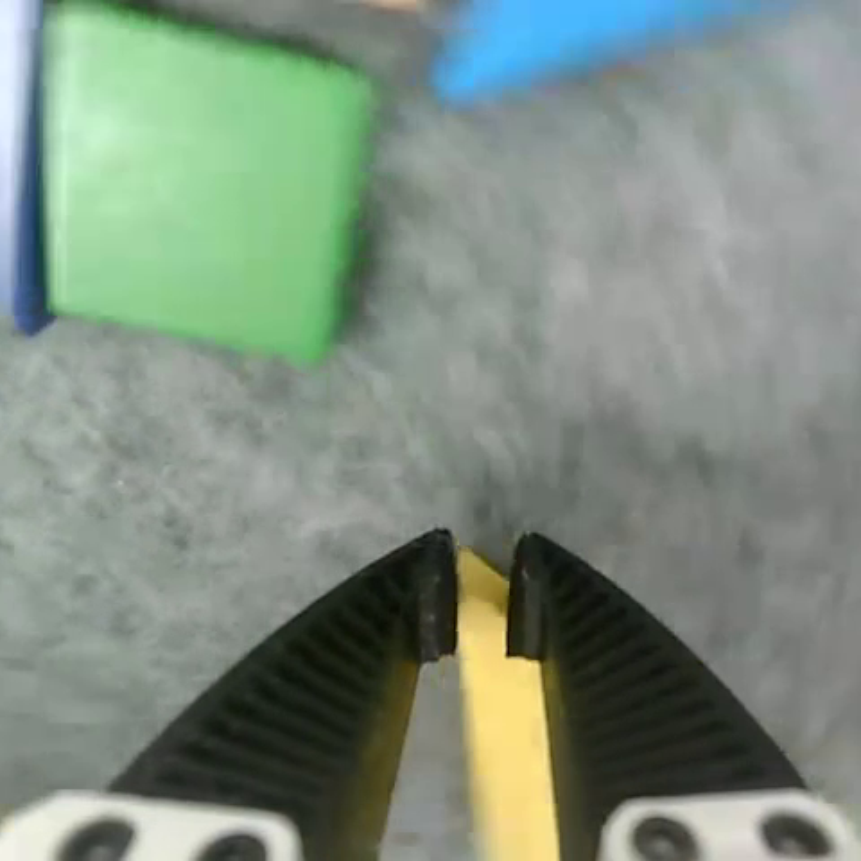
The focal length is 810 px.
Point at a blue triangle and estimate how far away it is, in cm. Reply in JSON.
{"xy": [574, 36], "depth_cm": 8.9}
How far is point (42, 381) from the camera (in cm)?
12.0
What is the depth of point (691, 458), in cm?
12.3
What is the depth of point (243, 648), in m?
0.142
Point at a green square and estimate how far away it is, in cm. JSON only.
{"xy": [200, 180], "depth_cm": 9.7}
